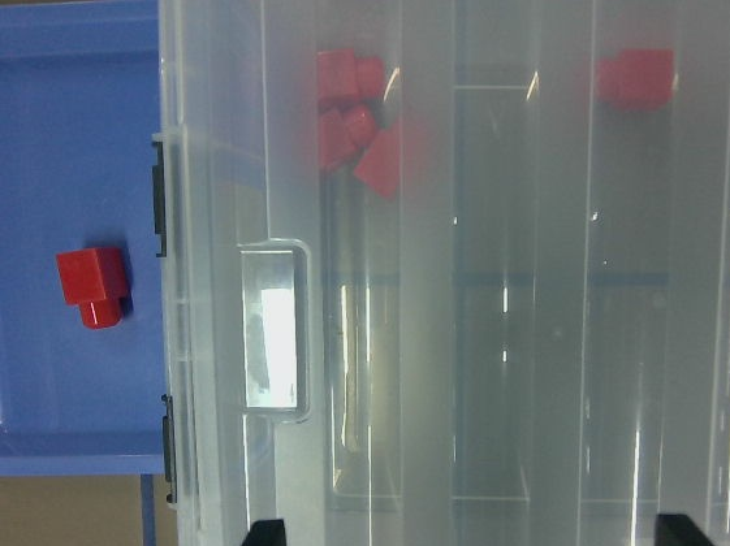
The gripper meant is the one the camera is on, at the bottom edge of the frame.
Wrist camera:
**Question:** What forward distance along the gripper's axis separates the fingertips from the blue tray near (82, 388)? Measure in inches. A rough figure will do. Just the number.
**Answer:** 12

**Question:** Shift the hand to face the red block near (94, 281): how much over and up or down? Measure in inches. A rough figure will do.
**Answer:** left by 10, up by 2

**Question:** What's the remaining forward stroke to the red block near (94, 281)? Measure in inches. A rough figure will do. Just the number.
**Answer:** 11

**Question:** Should you shift left or right to be lined up with the blue tray?
**Answer:** left

